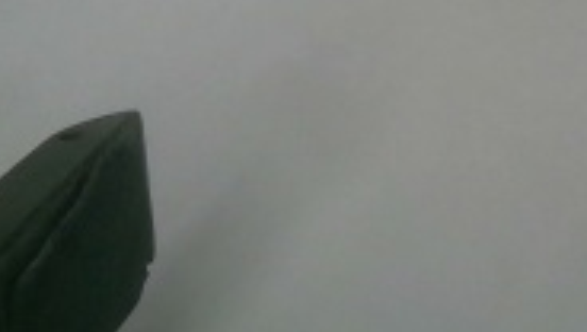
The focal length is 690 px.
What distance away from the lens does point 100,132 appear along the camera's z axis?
9.2 cm

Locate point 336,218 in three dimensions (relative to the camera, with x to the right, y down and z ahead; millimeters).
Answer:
(10, 12, 161)

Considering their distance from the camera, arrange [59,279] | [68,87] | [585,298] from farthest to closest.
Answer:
[585,298] > [68,87] > [59,279]

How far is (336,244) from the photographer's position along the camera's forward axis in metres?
0.159

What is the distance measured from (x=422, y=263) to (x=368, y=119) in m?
0.037

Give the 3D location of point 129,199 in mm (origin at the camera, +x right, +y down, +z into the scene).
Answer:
(-21, 4, 93)

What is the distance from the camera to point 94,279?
8.4 cm

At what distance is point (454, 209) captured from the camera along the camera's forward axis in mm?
171

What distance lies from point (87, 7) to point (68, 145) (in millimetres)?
82

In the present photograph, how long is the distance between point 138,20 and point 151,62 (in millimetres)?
11

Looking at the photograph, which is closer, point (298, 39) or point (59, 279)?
point (59, 279)

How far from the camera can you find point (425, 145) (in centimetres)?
17.5

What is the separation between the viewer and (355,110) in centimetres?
17.2

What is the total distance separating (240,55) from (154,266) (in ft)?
0.177

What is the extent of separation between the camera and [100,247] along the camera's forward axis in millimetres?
85

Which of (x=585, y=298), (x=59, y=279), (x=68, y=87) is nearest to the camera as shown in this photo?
(x=59, y=279)

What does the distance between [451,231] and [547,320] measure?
0.105 ft

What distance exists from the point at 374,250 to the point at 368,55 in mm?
51

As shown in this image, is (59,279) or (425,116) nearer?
(59,279)

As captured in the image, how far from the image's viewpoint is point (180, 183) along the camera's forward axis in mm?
153

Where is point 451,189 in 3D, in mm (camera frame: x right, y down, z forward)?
(40, 6, 173)

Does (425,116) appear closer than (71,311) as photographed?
No

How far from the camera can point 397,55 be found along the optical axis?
0.182 metres
